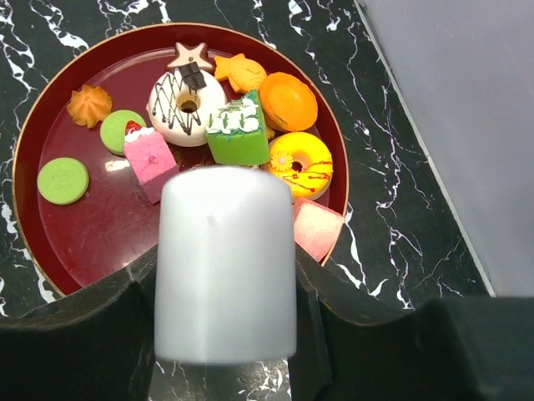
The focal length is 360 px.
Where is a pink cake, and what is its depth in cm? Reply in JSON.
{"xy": [147, 152], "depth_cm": 29.0}
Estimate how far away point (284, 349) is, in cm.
9.7
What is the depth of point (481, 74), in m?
0.33
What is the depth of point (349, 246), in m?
0.36
